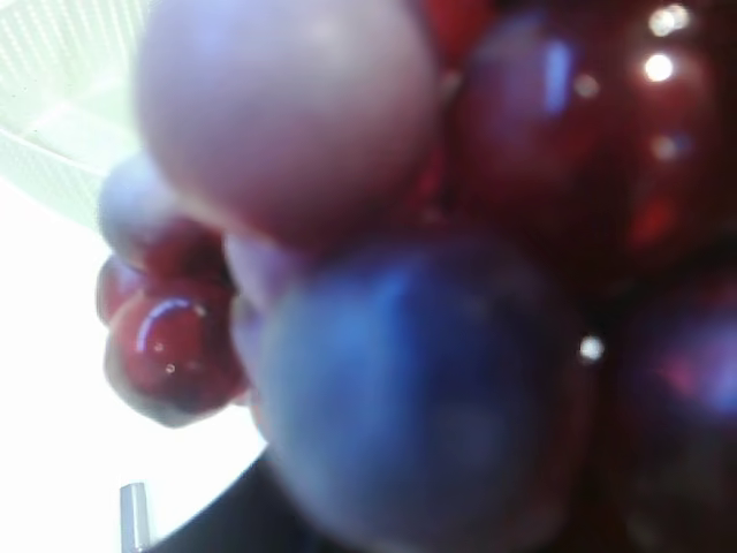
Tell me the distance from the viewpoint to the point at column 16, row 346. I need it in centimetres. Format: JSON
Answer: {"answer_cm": 31.8}
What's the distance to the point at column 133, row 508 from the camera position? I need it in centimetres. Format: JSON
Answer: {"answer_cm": 26.9}
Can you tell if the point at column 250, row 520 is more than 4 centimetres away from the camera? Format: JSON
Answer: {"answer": true}
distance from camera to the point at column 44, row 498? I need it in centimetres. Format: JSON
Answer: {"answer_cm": 27.5}
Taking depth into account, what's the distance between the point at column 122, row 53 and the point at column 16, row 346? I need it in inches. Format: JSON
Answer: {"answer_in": 9.1}
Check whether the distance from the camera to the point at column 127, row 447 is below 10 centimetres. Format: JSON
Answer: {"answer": false}
